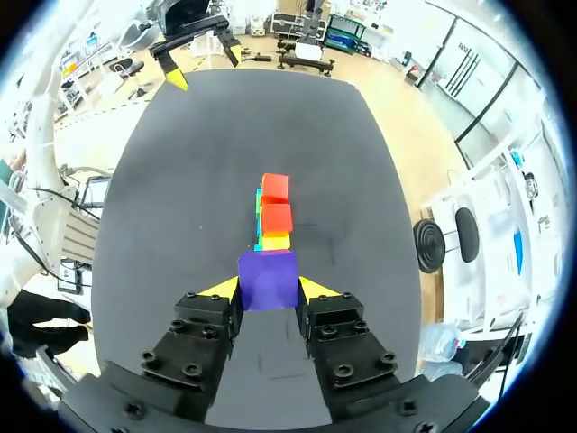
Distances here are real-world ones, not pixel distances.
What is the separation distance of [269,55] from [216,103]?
2.313m

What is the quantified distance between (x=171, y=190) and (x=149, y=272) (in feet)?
0.512

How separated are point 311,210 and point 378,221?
145 millimetres

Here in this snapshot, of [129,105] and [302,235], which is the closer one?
[302,235]

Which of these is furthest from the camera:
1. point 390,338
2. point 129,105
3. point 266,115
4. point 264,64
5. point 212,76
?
point 264,64

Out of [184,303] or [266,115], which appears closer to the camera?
[184,303]

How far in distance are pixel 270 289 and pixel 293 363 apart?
0.240 metres

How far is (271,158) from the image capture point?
0.370 metres

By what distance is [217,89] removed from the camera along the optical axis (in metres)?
0.443

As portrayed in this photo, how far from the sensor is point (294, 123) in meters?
0.418

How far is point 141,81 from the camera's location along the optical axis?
1580mm

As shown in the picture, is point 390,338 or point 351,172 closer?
point 390,338

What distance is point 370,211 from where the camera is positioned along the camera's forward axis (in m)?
0.353

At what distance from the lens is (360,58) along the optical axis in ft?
8.214

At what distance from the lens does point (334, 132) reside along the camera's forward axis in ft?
1.395

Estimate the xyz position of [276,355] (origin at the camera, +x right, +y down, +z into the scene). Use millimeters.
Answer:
(0, 228, 235)

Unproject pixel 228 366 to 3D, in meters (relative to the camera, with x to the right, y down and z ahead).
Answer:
(-0.075, 0.246, 0.218)

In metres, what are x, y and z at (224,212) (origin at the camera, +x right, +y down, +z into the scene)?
(-0.087, 0.004, 0.317)

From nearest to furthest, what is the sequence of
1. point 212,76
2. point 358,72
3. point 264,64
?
point 212,76 → point 264,64 → point 358,72

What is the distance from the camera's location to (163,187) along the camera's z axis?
31.8cm

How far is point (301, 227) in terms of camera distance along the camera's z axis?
0.323 m

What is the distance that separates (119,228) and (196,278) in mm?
190

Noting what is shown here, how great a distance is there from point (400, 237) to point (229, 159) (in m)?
0.389
